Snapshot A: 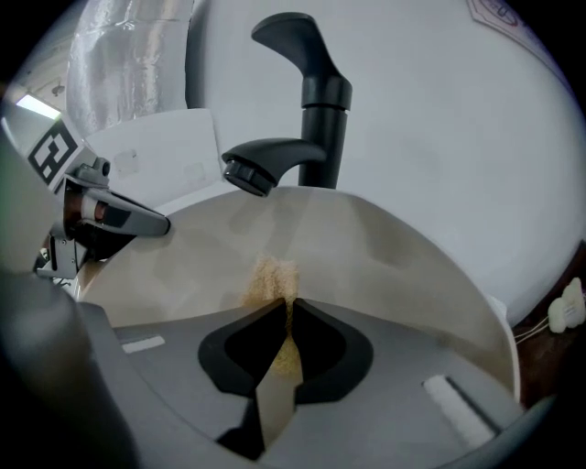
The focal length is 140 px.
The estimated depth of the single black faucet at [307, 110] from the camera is 4 inches.
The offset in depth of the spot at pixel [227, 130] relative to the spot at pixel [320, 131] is 8 inches.
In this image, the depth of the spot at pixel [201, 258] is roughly 6 inches.
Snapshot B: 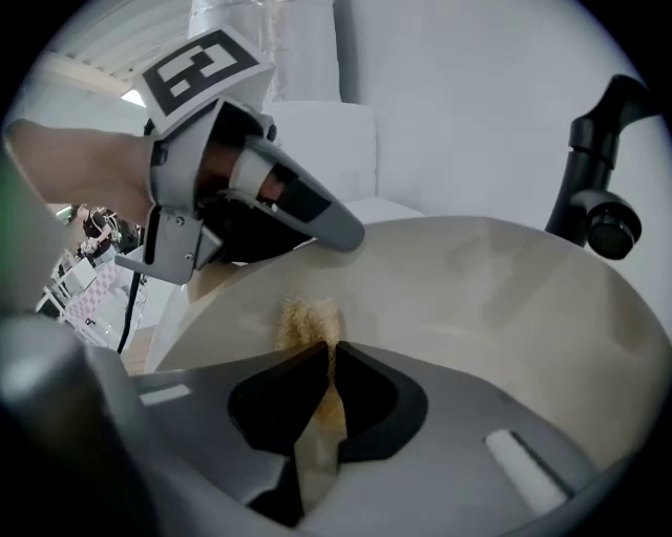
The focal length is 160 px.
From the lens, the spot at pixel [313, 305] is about 5 inches away.
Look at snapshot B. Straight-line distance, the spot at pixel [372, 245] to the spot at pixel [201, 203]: 5 inches.
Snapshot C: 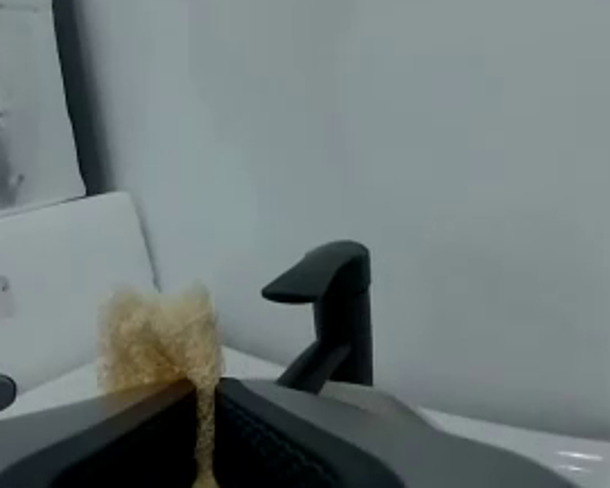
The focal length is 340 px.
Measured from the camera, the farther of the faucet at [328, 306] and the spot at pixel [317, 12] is the spot at pixel [317, 12].
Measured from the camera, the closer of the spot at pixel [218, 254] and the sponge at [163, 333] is the sponge at [163, 333].
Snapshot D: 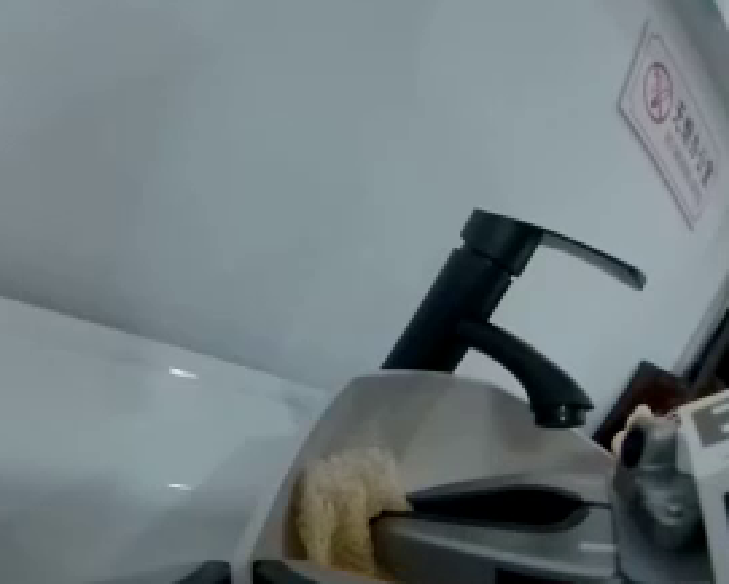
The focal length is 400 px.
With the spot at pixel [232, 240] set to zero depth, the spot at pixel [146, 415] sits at -3 inches.
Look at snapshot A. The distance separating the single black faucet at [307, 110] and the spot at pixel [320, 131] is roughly 1 inch.
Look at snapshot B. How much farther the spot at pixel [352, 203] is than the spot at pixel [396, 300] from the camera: 8 inches.
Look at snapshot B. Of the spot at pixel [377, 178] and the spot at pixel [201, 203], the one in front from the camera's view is the spot at pixel [201, 203].
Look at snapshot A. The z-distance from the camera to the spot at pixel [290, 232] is 6 inches.
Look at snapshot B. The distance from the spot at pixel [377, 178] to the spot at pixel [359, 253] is 13 inches.
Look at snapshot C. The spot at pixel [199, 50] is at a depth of 14 inches.
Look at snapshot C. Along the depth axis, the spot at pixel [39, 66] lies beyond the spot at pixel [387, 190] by 4 inches.
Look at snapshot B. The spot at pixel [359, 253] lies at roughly 6 inches from the camera.
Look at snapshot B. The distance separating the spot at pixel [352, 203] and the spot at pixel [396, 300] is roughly 11 inches.
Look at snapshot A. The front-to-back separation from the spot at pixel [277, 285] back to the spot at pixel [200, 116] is 7 inches.
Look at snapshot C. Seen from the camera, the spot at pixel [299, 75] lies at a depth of 12 inches.
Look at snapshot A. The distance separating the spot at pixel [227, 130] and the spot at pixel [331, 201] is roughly 15 inches.
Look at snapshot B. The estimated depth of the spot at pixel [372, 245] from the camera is 5 inches.
